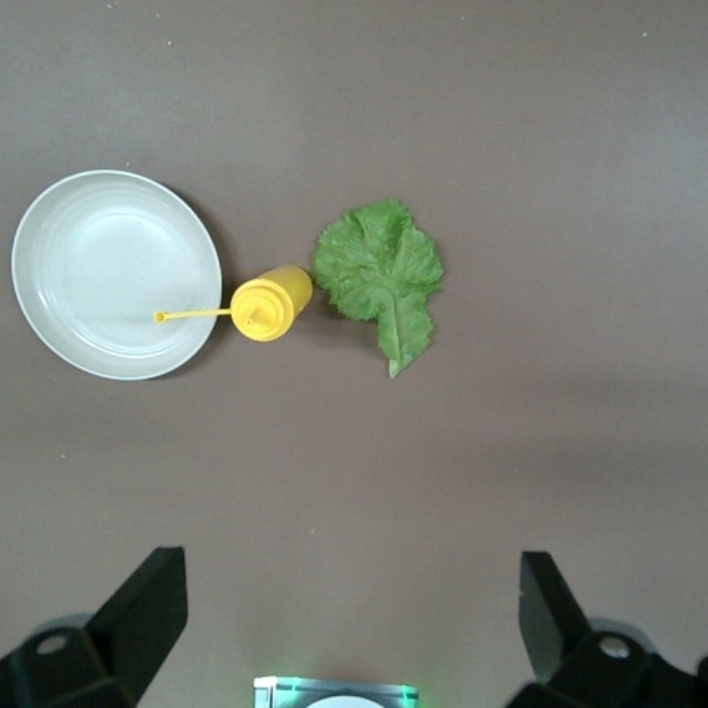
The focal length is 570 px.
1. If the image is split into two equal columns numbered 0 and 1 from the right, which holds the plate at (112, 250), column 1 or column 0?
column 1
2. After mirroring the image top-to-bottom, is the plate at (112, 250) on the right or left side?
left
